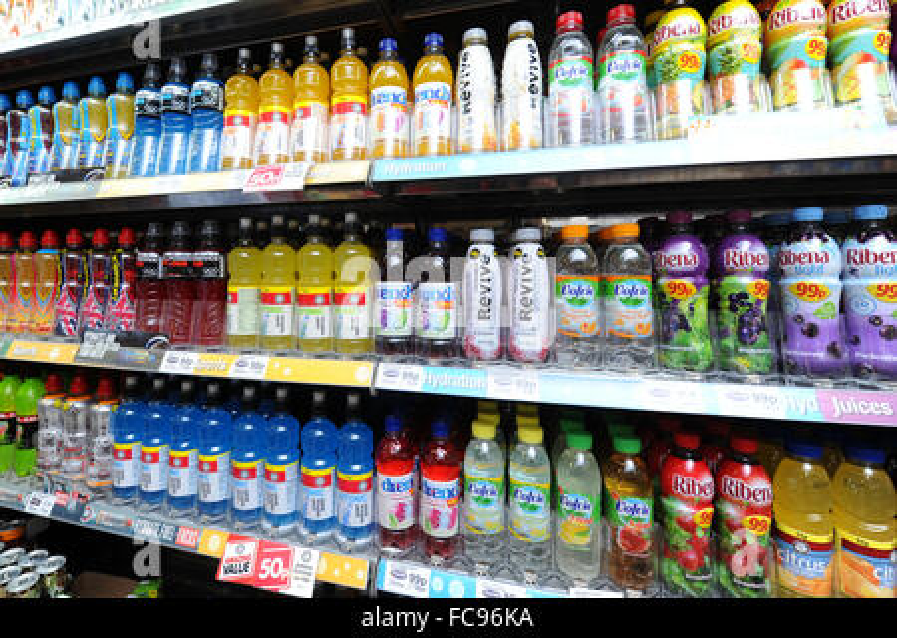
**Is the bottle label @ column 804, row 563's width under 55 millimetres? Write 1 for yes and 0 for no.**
0

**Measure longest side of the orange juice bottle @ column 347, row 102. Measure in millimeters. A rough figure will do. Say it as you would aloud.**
two hundred ten millimetres

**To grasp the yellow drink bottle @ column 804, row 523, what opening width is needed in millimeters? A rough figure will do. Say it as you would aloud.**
seventy-four millimetres

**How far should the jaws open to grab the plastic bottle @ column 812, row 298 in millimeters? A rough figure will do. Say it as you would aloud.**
seventy-six millimetres

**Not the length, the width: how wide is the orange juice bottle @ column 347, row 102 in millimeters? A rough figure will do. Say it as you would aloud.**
fifty-five millimetres

